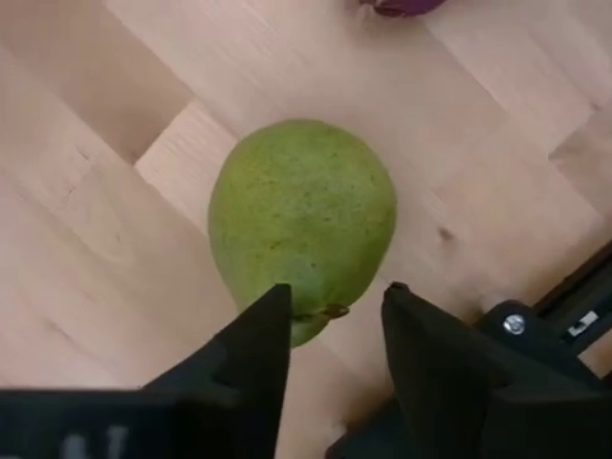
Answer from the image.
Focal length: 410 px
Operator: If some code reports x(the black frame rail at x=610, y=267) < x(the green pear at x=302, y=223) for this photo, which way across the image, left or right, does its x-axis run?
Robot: left
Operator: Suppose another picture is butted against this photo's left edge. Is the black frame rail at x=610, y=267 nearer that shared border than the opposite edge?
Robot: no
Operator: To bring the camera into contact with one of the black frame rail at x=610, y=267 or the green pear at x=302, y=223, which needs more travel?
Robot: the black frame rail
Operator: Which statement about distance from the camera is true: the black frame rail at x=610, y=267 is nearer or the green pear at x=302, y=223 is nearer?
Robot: the green pear is nearer
